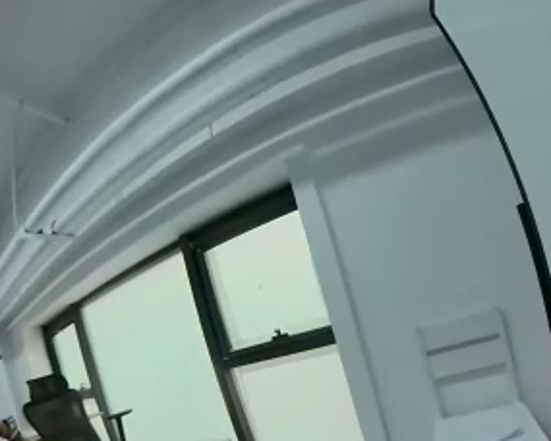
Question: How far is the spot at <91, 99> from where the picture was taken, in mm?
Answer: 2274 mm

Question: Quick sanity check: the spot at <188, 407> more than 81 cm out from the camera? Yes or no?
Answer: yes

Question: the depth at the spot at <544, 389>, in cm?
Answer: 75.5 cm

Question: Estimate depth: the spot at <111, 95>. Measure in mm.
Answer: 2133 mm

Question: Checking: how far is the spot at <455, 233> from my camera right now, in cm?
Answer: 109.2 cm

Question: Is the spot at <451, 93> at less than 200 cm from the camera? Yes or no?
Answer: yes

